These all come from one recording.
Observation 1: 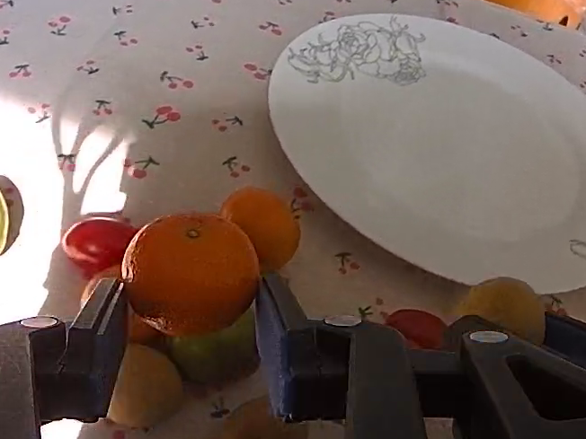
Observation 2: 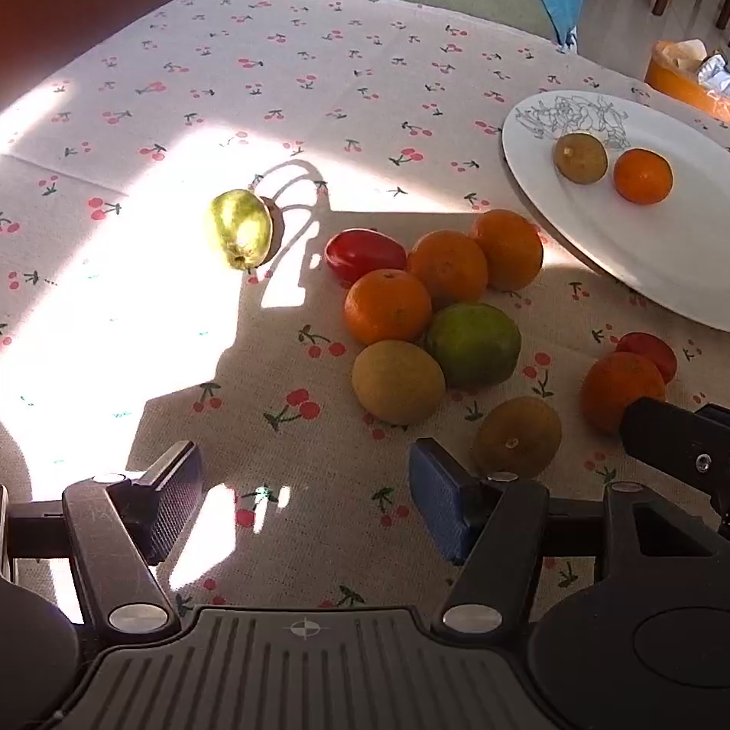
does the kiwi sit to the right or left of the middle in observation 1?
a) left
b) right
a
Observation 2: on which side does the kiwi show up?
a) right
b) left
a
